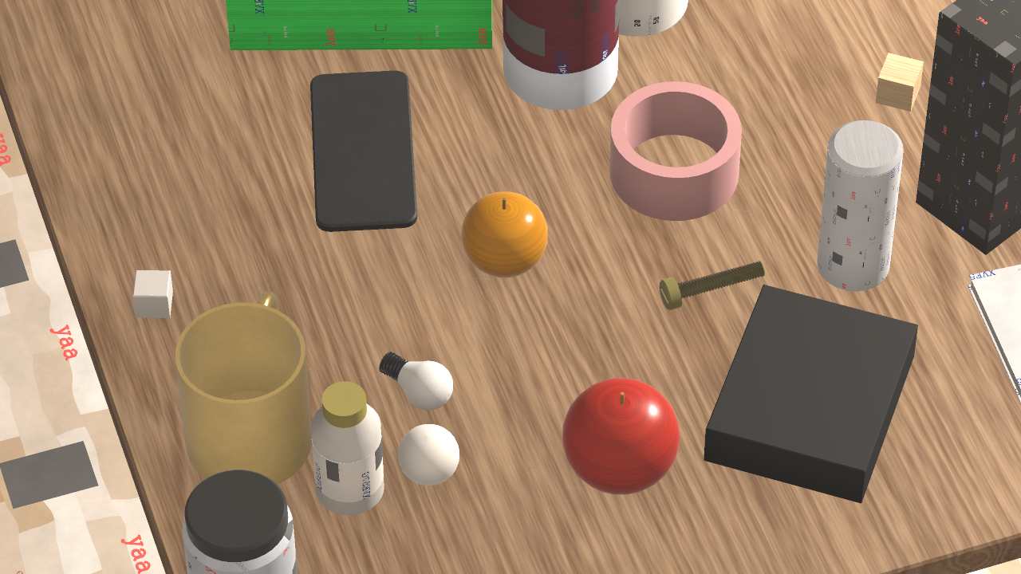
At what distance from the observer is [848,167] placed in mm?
2535

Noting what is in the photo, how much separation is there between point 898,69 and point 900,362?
293 mm

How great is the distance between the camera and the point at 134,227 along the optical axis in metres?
2.68

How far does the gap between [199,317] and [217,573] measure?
8.77 inches

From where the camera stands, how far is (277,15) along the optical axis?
9.063ft

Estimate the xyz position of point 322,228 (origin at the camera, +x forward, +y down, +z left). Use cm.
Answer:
(267.0, -4.3, 13.9)

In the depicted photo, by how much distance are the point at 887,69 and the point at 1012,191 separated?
0.17 m

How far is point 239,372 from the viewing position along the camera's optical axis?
8.383 ft

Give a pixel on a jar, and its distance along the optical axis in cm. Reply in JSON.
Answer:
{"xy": [238, 526], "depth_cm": 233.9}

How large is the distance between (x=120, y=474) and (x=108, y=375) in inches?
28.36

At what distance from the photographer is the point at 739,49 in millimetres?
2791

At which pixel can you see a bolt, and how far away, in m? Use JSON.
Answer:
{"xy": [707, 283], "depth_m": 2.620}

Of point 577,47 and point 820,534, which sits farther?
point 577,47

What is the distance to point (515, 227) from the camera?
8.541 feet

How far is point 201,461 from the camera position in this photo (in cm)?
251.3

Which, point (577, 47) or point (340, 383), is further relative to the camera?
point (577, 47)

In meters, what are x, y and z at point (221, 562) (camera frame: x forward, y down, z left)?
(2.341, 0.178, 0.187)

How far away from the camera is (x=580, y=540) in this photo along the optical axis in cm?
249.2
